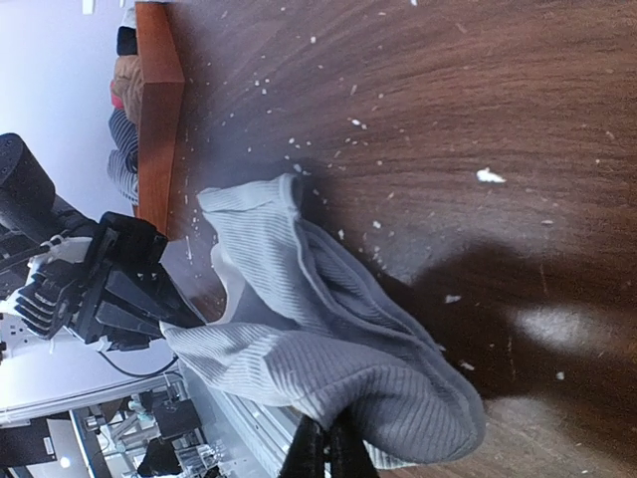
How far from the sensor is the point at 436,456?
8.2 centimetres

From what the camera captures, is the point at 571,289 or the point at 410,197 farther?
the point at 410,197

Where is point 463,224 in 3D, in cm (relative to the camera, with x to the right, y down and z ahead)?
(4.5, -0.4, 10.1)

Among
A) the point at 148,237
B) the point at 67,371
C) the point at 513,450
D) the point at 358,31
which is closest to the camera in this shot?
the point at 513,450

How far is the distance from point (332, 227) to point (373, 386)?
3.32 inches

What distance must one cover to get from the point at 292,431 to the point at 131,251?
0.203 meters

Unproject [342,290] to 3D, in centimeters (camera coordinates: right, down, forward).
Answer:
(0.9, 2.3, 14.6)

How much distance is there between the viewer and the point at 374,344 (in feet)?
0.420

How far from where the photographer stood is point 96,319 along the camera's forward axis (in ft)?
0.672

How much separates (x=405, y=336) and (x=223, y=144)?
0.206 m

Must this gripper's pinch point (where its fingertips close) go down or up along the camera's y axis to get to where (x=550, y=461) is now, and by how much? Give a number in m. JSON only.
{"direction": "down", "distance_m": 0.022}

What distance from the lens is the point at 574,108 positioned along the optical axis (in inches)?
2.57

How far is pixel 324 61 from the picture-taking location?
0.141 meters

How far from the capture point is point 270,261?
0.539 feet

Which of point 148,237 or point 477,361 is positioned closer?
point 477,361

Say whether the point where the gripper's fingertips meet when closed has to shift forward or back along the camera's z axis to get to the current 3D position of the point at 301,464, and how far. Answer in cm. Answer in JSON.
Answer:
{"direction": "back", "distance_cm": 3.1}

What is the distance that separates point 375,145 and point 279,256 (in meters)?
0.070

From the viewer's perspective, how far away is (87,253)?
0.677 feet

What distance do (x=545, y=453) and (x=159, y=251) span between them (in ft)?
0.925

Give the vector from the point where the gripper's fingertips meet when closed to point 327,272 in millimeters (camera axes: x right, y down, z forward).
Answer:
(1, -39, 58)

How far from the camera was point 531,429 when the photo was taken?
0.086m

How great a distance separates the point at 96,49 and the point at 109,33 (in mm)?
46

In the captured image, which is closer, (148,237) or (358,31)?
(358,31)

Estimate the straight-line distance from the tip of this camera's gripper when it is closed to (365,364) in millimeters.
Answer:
21

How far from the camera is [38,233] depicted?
8.22 inches

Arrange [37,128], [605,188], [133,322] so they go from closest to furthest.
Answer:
[605,188]
[133,322]
[37,128]

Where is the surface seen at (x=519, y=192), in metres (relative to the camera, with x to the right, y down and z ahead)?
(0.055, -0.012, 0.084)
